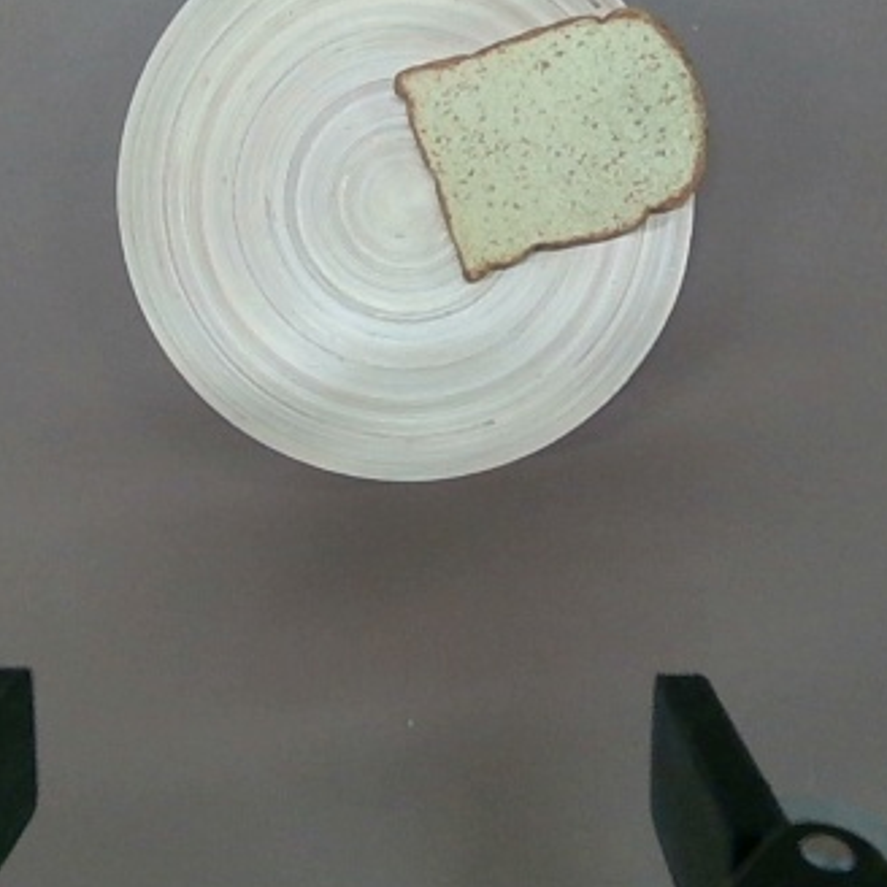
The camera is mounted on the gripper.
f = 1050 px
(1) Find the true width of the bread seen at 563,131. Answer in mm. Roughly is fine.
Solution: Approx. 138 millimeters
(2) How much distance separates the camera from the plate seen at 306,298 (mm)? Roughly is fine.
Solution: Approx. 579 millimeters
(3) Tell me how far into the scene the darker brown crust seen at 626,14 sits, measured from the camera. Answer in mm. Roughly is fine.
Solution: Approx. 507 millimeters
